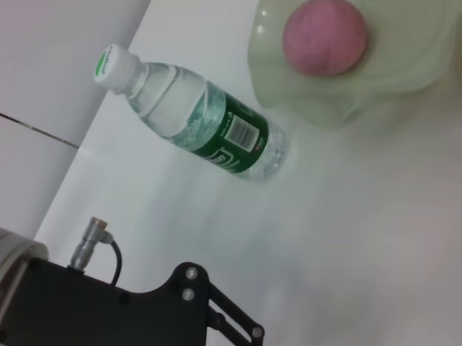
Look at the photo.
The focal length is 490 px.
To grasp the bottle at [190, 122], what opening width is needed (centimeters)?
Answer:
About 5.7cm, judging by the image.
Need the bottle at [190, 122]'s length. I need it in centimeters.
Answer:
Approximately 18.0cm.
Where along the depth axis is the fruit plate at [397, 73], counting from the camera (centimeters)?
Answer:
Somewhere near 38.1cm.
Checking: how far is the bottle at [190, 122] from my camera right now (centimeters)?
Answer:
Roughly 38.1cm from the viewpoint.
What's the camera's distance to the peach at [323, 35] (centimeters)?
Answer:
Somewhere near 38.5cm.
